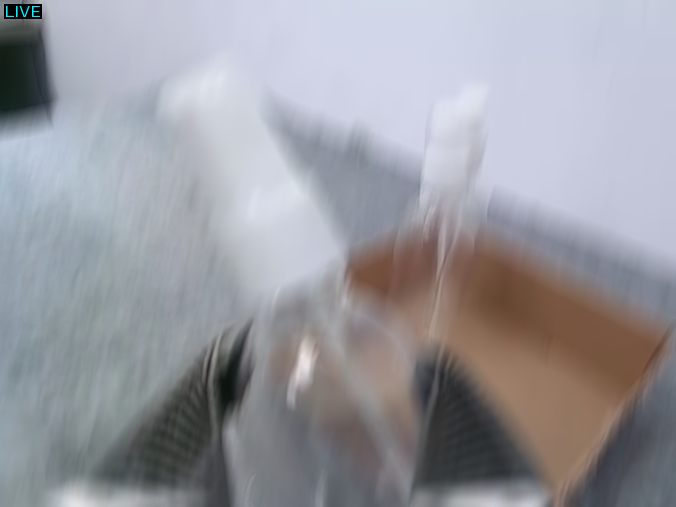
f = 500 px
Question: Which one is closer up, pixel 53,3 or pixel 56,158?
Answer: pixel 56,158

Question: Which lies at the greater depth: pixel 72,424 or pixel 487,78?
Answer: pixel 487,78

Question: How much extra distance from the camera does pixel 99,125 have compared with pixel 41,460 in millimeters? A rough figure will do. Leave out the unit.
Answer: 341

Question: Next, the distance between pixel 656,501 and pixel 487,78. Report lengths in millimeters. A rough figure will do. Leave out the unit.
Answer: 354

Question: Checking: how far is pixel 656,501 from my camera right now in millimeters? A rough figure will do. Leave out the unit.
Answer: 240

